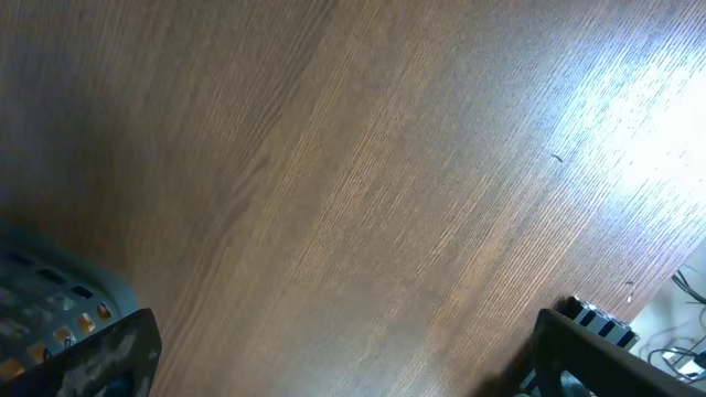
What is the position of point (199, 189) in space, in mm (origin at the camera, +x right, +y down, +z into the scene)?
(-152, -8, 360)

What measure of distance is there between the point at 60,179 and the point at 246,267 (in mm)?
222

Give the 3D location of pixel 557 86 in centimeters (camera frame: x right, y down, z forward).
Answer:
(17.4, -9.2, 29.7)

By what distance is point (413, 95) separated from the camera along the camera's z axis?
31.3 cm

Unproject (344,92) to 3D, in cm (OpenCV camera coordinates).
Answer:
(-0.5, -9.4, 32.0)

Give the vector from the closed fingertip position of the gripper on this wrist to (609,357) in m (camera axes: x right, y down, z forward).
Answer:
(0.050, -0.004, -0.027)

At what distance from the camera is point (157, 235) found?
38.0 cm

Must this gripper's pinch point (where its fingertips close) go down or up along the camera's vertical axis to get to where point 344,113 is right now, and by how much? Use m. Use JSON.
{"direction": "up", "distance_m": 0.111}

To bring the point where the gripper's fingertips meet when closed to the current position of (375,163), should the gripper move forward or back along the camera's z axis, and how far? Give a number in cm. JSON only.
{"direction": "forward", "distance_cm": 23.7}

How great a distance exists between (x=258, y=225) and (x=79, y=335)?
0.18 meters

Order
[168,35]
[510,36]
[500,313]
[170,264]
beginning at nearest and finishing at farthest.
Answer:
[510,36] < [168,35] < [500,313] < [170,264]

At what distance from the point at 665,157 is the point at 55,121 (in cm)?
57.4

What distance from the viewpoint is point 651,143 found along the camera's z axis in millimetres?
298

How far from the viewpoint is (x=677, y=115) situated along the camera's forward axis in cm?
29.1

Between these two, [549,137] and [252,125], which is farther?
[252,125]

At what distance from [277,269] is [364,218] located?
10.7 cm

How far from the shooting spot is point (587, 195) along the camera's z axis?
315 millimetres

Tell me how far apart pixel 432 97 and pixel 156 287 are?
354 mm

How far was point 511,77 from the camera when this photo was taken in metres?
0.30

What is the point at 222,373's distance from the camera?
413 mm

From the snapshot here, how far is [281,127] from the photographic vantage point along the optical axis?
0.34 m

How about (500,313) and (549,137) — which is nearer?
(549,137)

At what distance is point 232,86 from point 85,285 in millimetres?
252

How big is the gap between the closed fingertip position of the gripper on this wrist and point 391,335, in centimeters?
30.3

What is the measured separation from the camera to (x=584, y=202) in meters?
0.32

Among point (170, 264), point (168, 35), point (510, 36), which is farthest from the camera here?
point (170, 264)

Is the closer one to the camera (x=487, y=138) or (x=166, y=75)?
(x=487, y=138)
